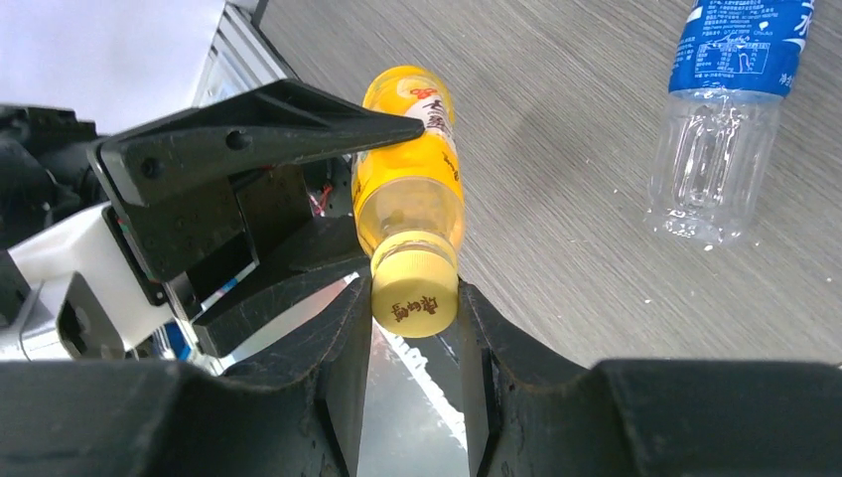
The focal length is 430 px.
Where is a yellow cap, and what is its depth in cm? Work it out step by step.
Position in the image: (414, 294)
Opposite edges: (414, 232), (414, 337)
Span in pixels = 337 - 232 = 105 px
Actual span ~ 3.6 cm
Depth = focal length * actual span / span in pixels = 430 * 3.6 / 105 = 14.7 cm
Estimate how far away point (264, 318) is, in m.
0.21
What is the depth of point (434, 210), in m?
0.17
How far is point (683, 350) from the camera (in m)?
0.34
